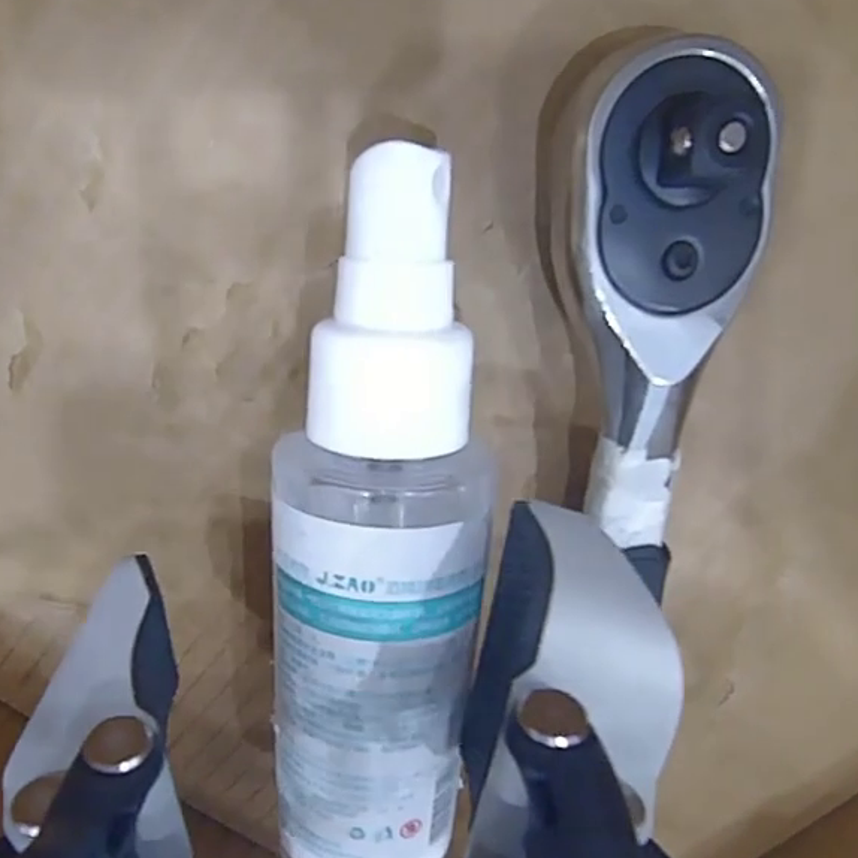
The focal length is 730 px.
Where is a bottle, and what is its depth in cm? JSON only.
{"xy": [383, 497], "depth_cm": 10.4}
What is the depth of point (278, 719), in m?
0.14
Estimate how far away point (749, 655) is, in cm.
17.0
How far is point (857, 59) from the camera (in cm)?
11.3
